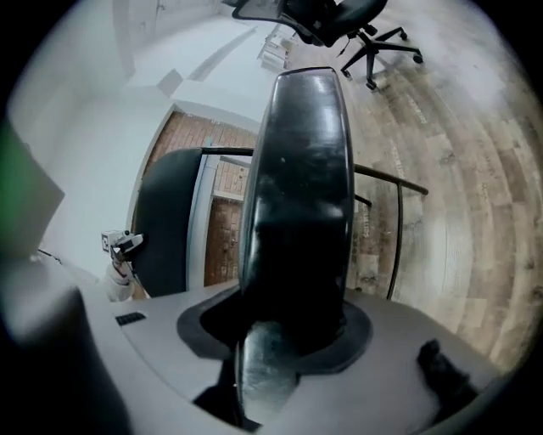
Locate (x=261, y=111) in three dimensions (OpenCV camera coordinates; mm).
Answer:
(-159, -1384, 1401)

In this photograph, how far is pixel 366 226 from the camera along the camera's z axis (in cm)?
56.5

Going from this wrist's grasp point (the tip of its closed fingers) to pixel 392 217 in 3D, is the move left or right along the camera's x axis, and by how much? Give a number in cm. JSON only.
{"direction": "right", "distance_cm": 53.4}

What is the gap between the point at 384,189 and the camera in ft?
1.621

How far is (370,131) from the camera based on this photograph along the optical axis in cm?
55.7

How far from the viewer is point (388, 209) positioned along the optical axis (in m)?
0.474

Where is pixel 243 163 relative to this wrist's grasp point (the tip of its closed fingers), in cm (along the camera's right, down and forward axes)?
(-14.3, -32.3, 50.2)

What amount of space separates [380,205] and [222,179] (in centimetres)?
134.1

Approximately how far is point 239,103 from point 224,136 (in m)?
0.480

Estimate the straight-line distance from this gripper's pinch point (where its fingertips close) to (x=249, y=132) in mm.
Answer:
1896

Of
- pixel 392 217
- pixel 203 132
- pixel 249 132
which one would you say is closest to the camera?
pixel 392 217

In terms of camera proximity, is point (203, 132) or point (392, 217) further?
point (203, 132)

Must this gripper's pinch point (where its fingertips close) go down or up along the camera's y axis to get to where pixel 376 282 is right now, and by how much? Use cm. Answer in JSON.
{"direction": "down", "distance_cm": 24.7}

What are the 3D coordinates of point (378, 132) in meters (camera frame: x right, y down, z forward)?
(0.578, -0.465, 0.512)

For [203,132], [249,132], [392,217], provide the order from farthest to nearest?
[249,132]
[203,132]
[392,217]

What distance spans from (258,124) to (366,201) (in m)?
1.553

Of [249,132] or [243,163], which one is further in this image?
[249,132]

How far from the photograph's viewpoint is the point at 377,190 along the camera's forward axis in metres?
0.530

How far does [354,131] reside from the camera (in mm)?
658

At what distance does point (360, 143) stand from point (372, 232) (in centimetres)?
52.7

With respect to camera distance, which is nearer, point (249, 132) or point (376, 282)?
point (376, 282)

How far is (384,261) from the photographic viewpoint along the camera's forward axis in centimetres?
45.2

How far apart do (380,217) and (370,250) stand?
0.161 m

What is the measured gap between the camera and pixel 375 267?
48.4 cm

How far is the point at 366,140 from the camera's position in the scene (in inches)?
23.12

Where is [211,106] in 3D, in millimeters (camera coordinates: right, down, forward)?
(-716, -1275, 1119)

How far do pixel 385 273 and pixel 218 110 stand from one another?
2039 millimetres
